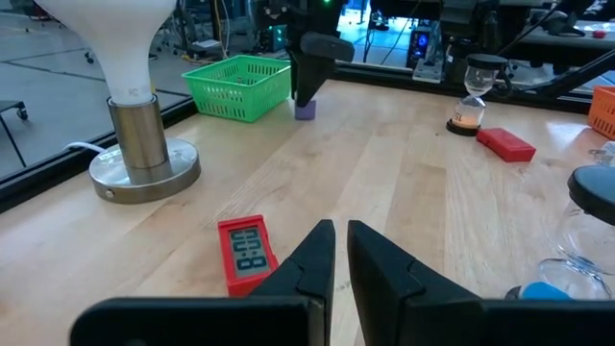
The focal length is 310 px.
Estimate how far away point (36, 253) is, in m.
0.22
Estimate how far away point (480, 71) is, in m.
0.38
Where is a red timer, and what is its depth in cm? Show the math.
Position in the image: (245, 256)
Opposite edges: (223, 259), (272, 251)
Apparent size = √((272 - 223)² + (259 - 251)²) = 50 px
True size ≈ 3.3 cm
Distance from the camera = focal length · true size / apparent size = 310 · 3.3 / 50 = 20.5 cm
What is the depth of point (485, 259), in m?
0.23
